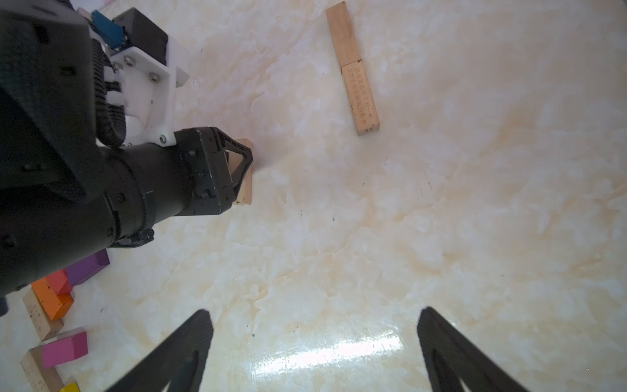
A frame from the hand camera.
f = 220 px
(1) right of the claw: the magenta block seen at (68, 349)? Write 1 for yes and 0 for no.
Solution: 0
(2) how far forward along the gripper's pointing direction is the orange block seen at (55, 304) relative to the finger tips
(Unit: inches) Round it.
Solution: 6
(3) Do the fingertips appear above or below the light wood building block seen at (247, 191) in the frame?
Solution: below
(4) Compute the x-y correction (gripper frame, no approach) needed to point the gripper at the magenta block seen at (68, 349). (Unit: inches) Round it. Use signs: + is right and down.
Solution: (-13, 9)
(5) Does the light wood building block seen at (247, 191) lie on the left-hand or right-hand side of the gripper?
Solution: left
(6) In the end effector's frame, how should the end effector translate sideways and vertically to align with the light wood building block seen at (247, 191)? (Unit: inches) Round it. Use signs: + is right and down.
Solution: (-3, 1)
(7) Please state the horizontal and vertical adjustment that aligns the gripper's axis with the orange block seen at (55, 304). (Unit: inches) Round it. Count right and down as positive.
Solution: (-15, 7)
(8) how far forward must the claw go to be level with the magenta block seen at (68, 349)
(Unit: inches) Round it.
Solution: 5
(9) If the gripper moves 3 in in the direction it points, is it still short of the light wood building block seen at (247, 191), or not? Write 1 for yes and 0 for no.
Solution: 1
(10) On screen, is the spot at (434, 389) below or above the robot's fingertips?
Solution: below
